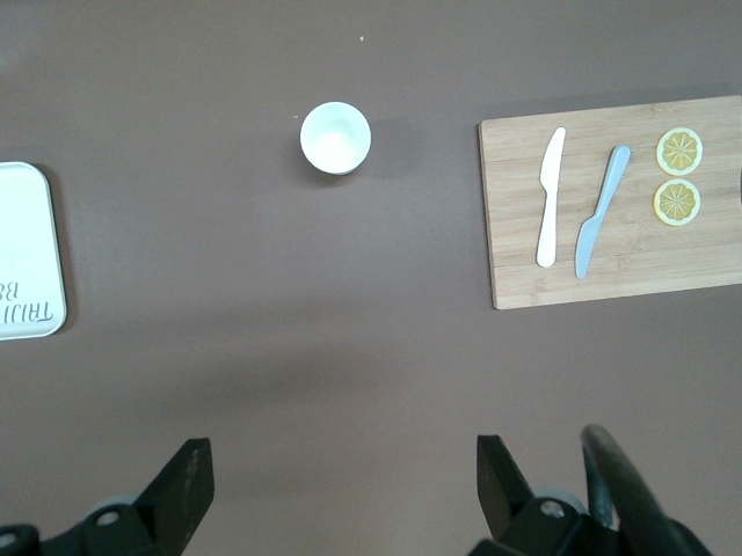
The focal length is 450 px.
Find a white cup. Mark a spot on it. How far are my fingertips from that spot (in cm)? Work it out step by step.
Where the fingertips would meet: pixel (344, 443), depth ≈ 16.4 cm
White cup: pixel (336, 132), depth ≈ 55.4 cm
Ahead = object depth - fingertip depth = 55.4 - 16.4 = 39.0 cm
Right of the fingertips ≈ -3.5 cm
Down from the fingertips ≈ -24.2 cm
Total distance = sqrt(ahead^2 + right^2 + down^2) = sqrt(39.0^2 + (-3.5)^2 + (-24.2)^2) = 46.0 cm
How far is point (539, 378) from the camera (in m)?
0.59
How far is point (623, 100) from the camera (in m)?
0.56
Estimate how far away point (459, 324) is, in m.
0.58
